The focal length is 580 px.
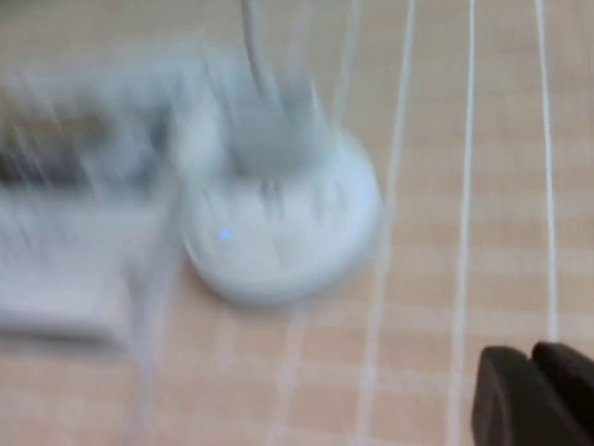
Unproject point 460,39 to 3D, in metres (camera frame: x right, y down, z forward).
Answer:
(0.133, -0.150, 0.479)

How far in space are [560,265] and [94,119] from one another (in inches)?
14.79

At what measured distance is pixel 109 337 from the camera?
1.250ft

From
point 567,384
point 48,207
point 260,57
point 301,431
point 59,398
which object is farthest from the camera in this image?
point 260,57

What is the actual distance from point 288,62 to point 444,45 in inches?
5.39

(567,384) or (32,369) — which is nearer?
(567,384)

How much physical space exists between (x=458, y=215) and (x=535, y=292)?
7.1 cm

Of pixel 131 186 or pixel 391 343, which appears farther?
pixel 131 186

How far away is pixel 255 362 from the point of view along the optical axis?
35.2cm

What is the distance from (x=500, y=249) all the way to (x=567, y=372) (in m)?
0.268

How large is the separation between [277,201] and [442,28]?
22.5 cm

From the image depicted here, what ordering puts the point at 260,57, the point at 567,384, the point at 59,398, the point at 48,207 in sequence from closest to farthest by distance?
1. the point at 567,384
2. the point at 59,398
3. the point at 48,207
4. the point at 260,57

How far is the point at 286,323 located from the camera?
0.361 meters

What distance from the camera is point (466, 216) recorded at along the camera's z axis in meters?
0.381

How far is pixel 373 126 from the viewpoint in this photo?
17.82 inches

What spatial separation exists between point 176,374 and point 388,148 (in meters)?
0.218

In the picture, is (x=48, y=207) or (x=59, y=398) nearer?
(x=59, y=398)

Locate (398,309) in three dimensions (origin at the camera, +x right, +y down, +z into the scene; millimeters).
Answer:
(62, 53, 356)

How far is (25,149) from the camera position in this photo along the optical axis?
1.591 feet

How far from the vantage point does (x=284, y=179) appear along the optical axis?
0.381 meters

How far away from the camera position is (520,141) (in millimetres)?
402

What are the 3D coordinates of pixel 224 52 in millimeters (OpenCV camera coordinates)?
(-64, -152, 524)

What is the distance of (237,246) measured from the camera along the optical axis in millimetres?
387
